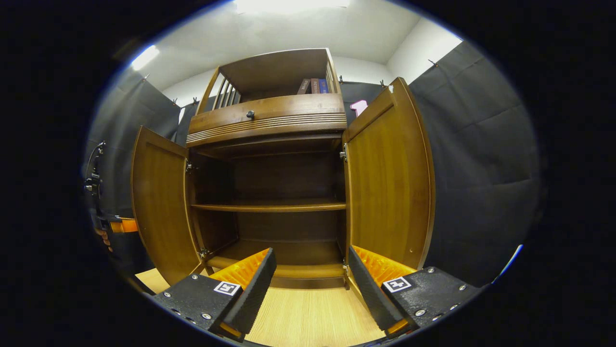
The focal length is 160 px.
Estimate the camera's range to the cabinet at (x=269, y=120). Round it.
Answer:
18 in
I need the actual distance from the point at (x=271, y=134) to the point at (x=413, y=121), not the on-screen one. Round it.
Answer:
15 in
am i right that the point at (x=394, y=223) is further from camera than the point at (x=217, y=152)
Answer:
No
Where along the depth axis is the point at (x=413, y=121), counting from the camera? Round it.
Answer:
6 in
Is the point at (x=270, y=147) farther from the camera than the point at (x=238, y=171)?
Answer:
No
